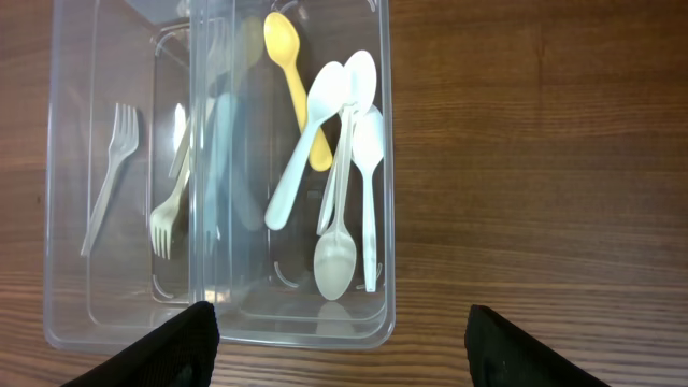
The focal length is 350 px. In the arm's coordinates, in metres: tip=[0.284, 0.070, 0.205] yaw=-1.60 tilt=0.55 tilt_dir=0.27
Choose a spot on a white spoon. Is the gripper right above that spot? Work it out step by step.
White spoon: at (328, 95)
Going straight down, the gripper lands at: (385, 256)
Offset right in the picture ≈ -0.047 m
Offset up in the picture ≈ 0.141 m
Picture right, in the arm's axes = (cos(yaw), sin(yaw)) = (cos(-1.60), sin(-1.60)) = (-0.029, -1.000)
Picture up, in the arm's axes = (-sin(yaw), cos(yaw)) = (1.000, -0.029)
Move = offset right · picture right + offset up · picture up = -0.047 · (-0.029, -1.000) + 0.141 · (1.000, -0.029) = (0.142, 0.043) m
New position = tip + move = (0.284, 0.070) + (0.142, 0.043) = (0.426, 0.113) m
Distance to move = √(0.142² + 0.043²) = 0.148 m
Lined up (within 0.02 m)? 0.148 ≥ 0.02, so no
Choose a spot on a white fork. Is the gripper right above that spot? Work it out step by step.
White fork: at (125, 130)
Going straight down, the gripper lands at: (385, 256)
Offset right in the picture ≈ -0.280 m
Offset up in the picture ≈ 0.127 m
Picture right, in the arm's axes = (cos(yaw), sin(yaw)) = (cos(-1.60), sin(-1.60)) = (-0.029, -1.000)
Picture up, in the arm's axes = (-sin(yaw), cos(yaw)) = (1.000, -0.029)
Move = offset right · picture right + offset up · picture up = -0.280 · (-0.029, -1.000) + 0.127 · (1.000, -0.029) = (0.135, 0.276) m
New position = tip + move = (0.284, 0.070) + (0.135, 0.276) = (0.419, 0.346) m
Distance to move = √(0.135² + 0.276²) = 0.307 m
Lined up (within 0.02 m)? 0.307 ≥ 0.02, so no
